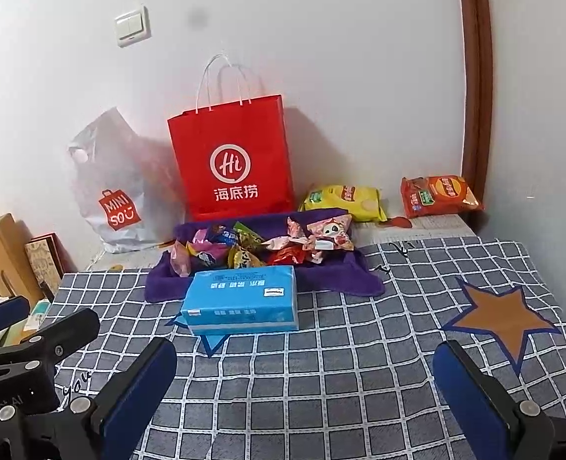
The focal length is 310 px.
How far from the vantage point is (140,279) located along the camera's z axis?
55.1 cm

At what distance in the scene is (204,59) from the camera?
597 mm

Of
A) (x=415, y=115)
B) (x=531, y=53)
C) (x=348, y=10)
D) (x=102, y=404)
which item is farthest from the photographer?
(x=415, y=115)

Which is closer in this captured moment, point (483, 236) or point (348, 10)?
point (348, 10)

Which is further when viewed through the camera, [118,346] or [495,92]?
[495,92]

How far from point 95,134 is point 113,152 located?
0.186ft

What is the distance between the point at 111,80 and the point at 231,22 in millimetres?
323

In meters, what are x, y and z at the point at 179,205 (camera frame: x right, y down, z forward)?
(-0.240, -0.060, 0.680)

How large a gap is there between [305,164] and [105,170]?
0.456m

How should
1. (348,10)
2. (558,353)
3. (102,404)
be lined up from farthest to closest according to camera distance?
1. (348,10)
2. (558,353)
3. (102,404)

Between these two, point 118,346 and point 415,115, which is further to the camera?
point 415,115

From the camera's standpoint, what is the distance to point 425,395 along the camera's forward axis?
27.5 cm

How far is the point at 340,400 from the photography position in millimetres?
297

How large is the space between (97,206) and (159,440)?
1.768 feet

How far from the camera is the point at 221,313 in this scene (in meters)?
0.391

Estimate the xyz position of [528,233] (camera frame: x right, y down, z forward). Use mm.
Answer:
(517, -4, 495)

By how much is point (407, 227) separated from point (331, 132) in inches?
10.96

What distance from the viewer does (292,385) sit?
1.066ft

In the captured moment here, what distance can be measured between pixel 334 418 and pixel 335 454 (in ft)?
0.141

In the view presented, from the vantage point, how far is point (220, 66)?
0.607m

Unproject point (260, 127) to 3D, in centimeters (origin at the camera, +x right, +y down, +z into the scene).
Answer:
(-4.5, -19.8, 56.7)

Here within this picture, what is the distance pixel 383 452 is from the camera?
234mm

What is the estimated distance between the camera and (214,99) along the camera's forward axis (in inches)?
25.46
